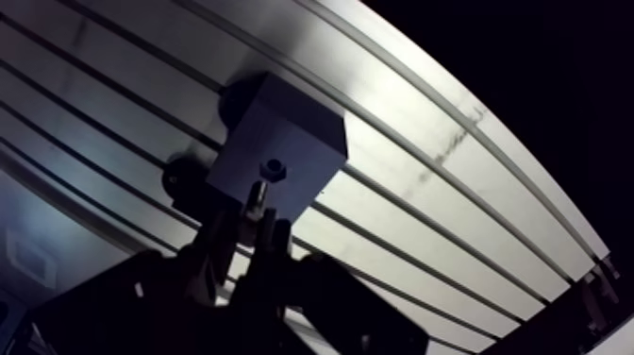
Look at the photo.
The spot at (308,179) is 0.070 meters above the table.
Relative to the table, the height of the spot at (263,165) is 0.066 meters.
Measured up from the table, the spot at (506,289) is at 0.000 meters.
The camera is 0.284 meters above the table.
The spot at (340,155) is 0.070 meters above the table.
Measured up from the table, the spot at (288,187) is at 0.070 meters.
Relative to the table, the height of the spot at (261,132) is 0.070 meters.
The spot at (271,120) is 0.069 meters above the table.
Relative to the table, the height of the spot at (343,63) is 0.000 meters.
